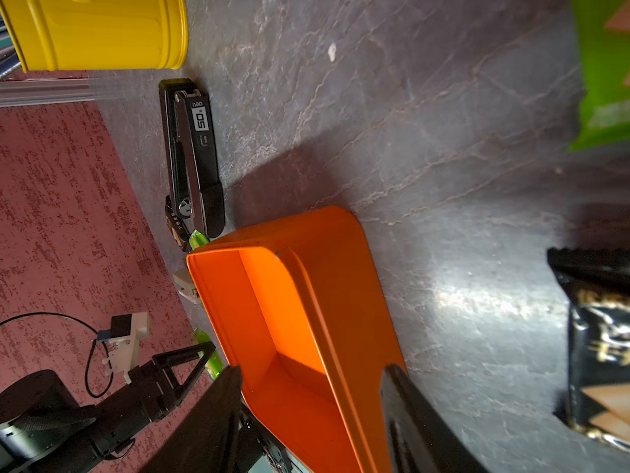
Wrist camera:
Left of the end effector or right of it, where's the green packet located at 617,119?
right
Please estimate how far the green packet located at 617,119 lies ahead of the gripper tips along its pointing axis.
around 1.4 centimeters
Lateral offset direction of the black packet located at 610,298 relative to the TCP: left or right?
right
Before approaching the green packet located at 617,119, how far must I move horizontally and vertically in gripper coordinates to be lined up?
right: 8.3 centimeters, up: 8.1 centimeters
